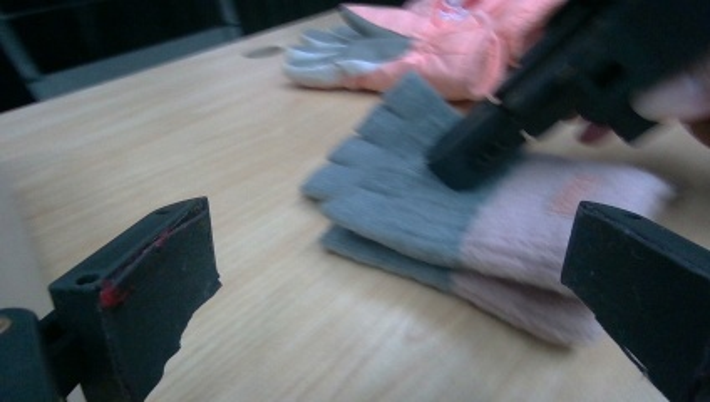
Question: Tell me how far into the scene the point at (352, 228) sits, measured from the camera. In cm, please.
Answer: About 16.6 centimetres.

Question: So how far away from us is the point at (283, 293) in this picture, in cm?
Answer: Roughly 16.1 centimetres.

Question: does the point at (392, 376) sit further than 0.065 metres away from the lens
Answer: yes

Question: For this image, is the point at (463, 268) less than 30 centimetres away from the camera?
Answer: yes

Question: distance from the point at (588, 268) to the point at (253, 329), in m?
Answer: Estimated: 0.122 metres.

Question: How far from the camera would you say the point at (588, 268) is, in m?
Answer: 0.081 metres from the camera.

